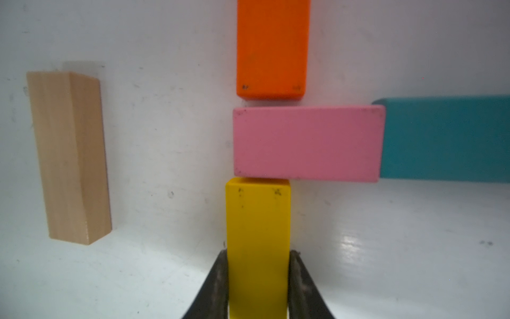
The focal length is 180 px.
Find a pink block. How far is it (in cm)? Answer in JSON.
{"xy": [306, 144], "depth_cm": 7.3}
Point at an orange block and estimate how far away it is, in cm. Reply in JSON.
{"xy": [271, 49], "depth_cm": 7.1}
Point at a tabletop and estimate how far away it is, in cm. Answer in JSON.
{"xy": [165, 138], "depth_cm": 9.2}
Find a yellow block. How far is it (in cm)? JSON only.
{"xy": [258, 218], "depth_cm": 8.0}
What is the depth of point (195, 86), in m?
0.09
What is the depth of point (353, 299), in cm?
9.1
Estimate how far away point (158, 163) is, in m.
0.10
